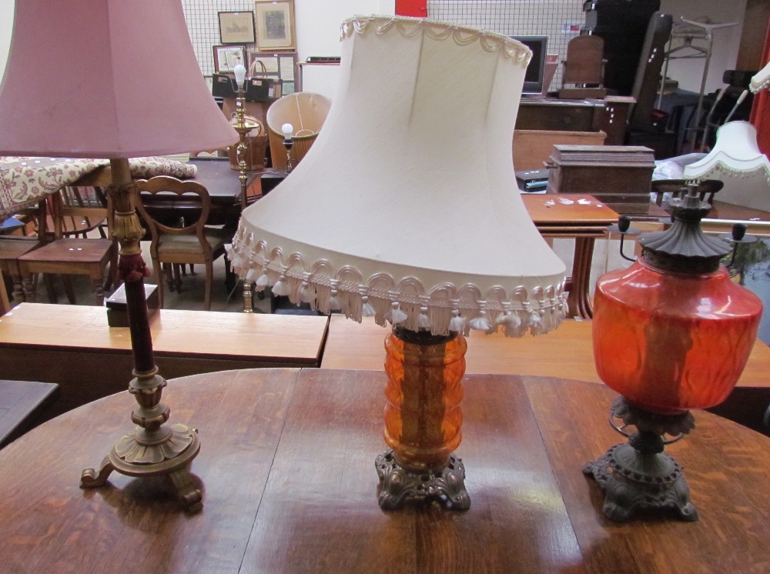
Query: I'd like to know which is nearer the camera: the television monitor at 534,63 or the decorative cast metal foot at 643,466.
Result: the decorative cast metal foot
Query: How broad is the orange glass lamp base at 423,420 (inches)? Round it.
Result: 5 in
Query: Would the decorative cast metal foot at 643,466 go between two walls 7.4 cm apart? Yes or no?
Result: no
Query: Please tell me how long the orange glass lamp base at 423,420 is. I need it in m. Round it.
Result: 0.26 m
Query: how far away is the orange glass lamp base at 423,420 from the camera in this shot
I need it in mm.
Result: 1217 mm
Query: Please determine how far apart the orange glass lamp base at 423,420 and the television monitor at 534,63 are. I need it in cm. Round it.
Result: 371 cm
